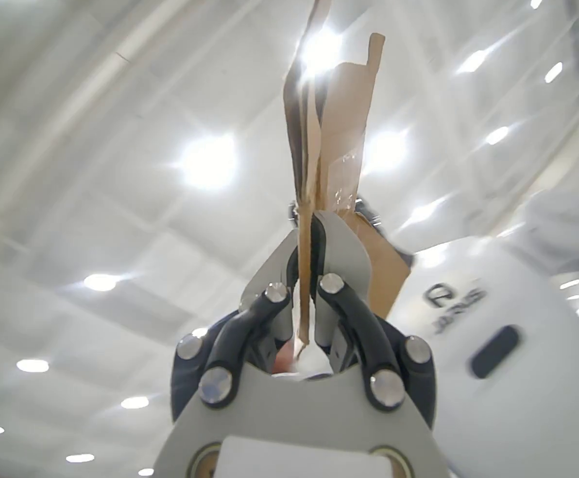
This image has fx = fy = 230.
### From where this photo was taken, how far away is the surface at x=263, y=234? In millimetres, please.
5048 millimetres.

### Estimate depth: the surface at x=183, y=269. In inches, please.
195.1 inches.

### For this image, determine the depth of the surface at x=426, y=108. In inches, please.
146.5 inches.

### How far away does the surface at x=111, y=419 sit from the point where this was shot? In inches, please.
182.7 inches.

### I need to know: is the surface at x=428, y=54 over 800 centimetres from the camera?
No.

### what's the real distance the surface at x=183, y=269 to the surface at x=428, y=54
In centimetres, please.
578.3 centimetres.

